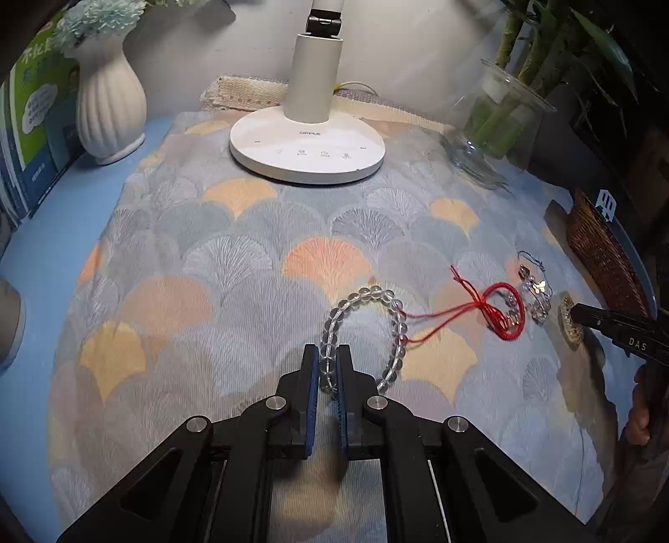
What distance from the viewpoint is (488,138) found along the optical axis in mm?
240

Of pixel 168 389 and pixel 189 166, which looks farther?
pixel 189 166

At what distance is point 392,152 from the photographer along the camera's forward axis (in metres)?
0.26

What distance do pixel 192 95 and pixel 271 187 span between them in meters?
0.23

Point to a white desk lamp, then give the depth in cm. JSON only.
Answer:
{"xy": [307, 150], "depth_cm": 20.5}

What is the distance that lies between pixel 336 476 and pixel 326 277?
11.2cm

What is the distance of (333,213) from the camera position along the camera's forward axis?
0.19 metres

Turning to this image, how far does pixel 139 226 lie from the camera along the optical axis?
0.15m

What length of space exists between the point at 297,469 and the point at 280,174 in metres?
0.20

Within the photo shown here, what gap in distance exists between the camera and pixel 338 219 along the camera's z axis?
18.5cm

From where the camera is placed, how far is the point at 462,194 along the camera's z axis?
0.799 ft

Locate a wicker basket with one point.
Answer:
(602, 255)

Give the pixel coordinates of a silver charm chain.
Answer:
(531, 284)

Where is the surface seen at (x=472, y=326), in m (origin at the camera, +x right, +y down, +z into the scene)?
(0.098, 0.029, 0.157)

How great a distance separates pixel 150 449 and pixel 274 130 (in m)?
0.27

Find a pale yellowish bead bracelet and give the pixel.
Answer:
(570, 320)

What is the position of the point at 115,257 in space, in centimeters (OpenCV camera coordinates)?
(-15.1, -2.0, 13.5)

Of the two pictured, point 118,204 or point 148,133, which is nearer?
point 118,204

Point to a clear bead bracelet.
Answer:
(363, 330)

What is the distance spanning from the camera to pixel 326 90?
212 mm

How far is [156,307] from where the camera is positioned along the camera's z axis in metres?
0.12

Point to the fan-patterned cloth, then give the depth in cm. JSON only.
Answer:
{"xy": [234, 267], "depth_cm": 14.9}

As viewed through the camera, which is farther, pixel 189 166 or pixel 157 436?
pixel 189 166
